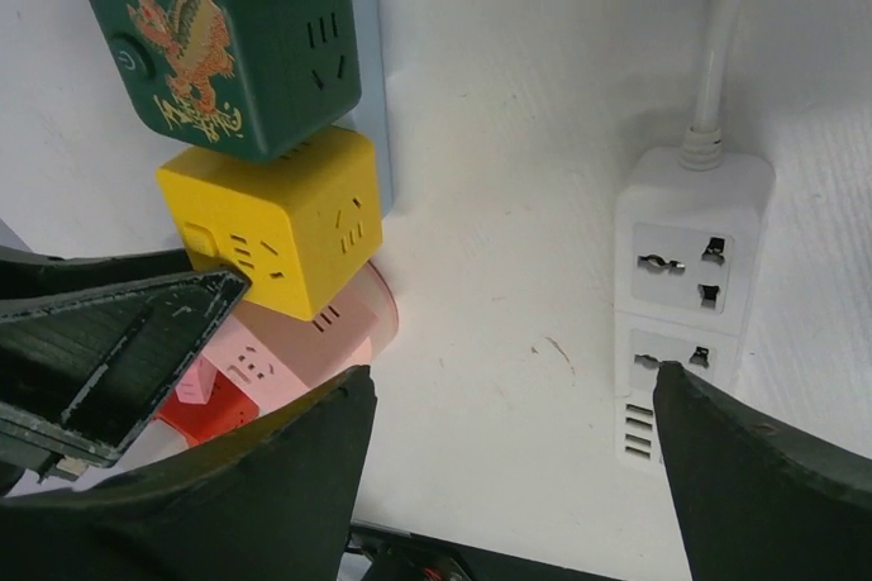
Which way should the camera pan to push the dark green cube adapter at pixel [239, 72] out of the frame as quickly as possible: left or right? Right.
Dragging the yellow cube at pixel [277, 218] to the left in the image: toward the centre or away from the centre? Away from the centre.
